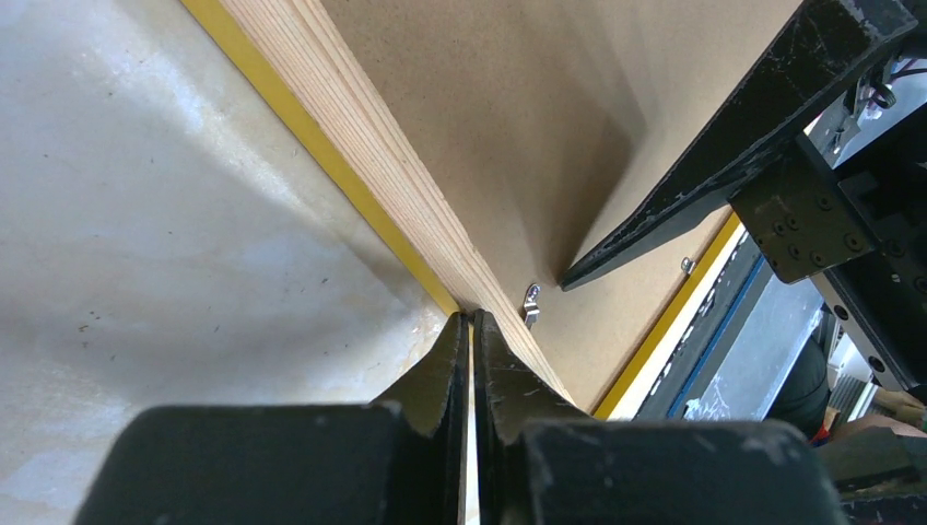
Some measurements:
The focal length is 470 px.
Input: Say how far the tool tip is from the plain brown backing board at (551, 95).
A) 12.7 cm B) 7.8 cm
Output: B)
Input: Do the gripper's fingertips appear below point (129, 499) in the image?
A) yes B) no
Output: B)
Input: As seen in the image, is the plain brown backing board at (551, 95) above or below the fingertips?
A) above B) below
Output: A)
